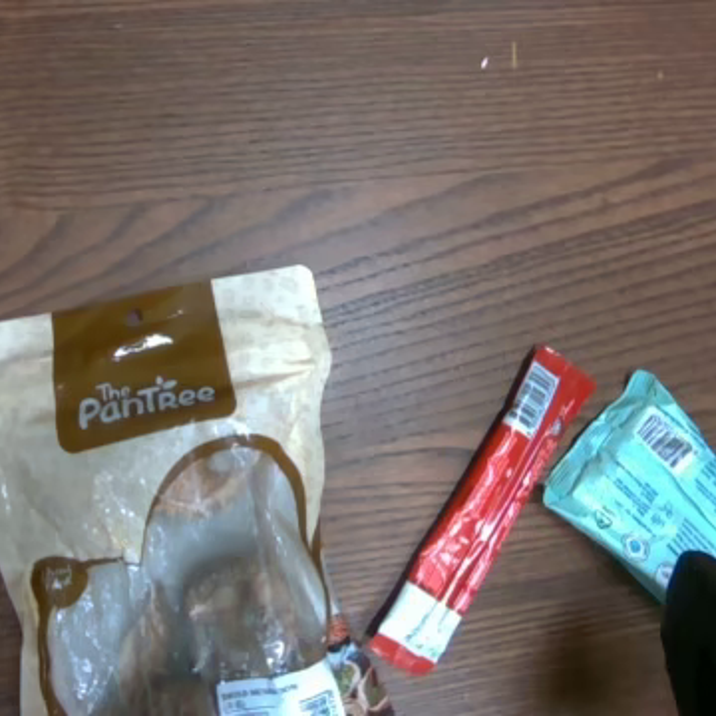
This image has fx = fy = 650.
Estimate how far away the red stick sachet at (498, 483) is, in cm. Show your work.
Physical size ≈ 15.8 cm
Edges: (394, 665), (568, 361)
Size in the image = √((568 − 394)² + (665 − 361)²) = 350 px
Distance = focal length × physical size / size in the image = 650 × 15.8 / 350 = 29.3 cm
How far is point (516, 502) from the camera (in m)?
0.292
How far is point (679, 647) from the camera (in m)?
0.090
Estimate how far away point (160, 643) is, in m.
0.257
